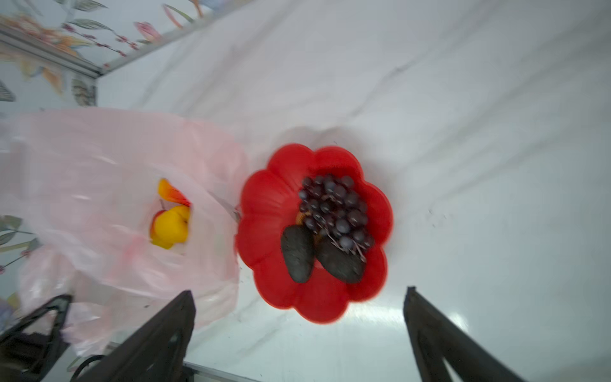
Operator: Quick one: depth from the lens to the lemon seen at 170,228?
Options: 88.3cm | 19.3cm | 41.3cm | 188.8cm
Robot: 41.3cm
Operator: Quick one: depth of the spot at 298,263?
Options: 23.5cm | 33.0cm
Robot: 33.0cm
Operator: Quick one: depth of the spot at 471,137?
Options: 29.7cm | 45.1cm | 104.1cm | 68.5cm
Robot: 29.7cm
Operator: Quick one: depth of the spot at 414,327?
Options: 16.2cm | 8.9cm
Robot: 8.9cm
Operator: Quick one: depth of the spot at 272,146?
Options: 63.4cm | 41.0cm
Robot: 41.0cm
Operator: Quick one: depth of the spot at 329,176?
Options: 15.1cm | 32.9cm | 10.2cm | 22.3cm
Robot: 32.9cm
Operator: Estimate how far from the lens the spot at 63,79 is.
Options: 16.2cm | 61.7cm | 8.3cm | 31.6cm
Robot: 61.7cm
